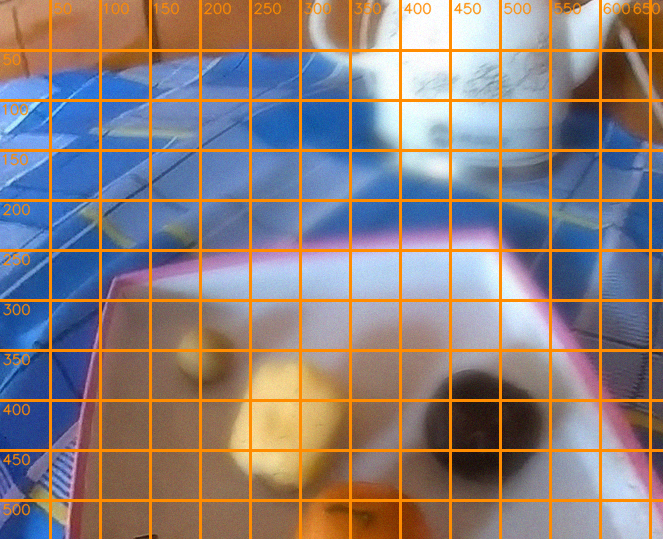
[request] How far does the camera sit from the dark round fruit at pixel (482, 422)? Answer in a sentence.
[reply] As far as I can tell, the dark round fruit at pixel (482, 422) is 18.0 cm from the camera.
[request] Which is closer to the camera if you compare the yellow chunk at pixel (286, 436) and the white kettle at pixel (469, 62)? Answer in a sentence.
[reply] Looking at the yellow chunk at pixel (286, 436) and the white kettle at pixel (469, 62), the camera sits closer to the yellow chunk.
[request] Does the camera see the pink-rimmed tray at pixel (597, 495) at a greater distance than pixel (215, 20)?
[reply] no
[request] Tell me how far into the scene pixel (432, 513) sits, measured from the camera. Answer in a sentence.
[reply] Pixel (432, 513) appears at a camera distance of 17.7 cm.
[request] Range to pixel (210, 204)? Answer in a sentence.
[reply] In this image, the depth of pixel (210, 204) is roughly 34.5 cm.
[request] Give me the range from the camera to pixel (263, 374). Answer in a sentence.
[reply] The distance from the camera to pixel (263, 374) comes out to 19.9 cm.
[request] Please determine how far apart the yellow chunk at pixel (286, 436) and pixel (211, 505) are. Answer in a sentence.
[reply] Pixel (211, 505) lies at a distance from the yellow chunk at pixel (286, 436) of about 3.9 cm.
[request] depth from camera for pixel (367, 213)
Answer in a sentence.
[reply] As far as I can tell, pixel (367, 213) is 35.2 cm from the camera.
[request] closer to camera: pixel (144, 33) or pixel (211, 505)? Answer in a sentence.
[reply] Comparing pixel (144, 33) and pixel (211, 505), the smaller distance from the camera belongs to pixel (211, 505).
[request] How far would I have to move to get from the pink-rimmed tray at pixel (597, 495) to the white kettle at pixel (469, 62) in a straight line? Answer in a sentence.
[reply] Measured in 3D, the distance from the pink-rimmed tray at pixel (597, 495) to the white kettle at pixel (469, 62) is 28.0 cm.
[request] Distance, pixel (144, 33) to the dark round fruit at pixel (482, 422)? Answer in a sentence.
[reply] A string stretched from pixel (144, 33) to the dark round fruit at pixel (482, 422) would measure 78.5 cm.
